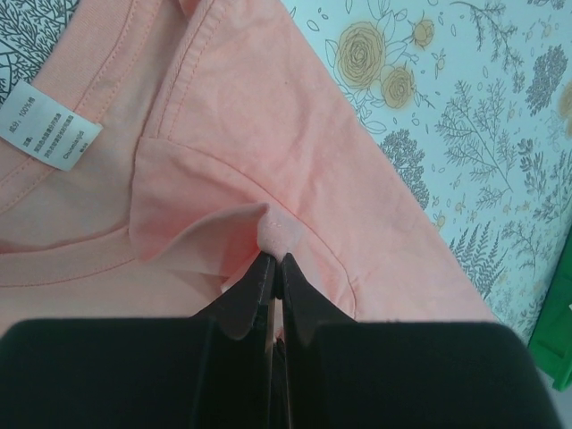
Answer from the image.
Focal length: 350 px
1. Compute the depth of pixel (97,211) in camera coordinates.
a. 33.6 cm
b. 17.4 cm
b
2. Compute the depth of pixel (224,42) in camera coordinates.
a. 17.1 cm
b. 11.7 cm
a
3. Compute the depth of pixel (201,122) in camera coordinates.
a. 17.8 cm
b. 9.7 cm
a
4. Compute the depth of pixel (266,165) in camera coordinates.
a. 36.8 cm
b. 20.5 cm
b
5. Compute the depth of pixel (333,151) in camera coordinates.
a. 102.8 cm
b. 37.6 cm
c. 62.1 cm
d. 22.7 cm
d
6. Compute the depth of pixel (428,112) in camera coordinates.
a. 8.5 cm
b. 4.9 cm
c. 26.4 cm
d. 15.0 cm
c
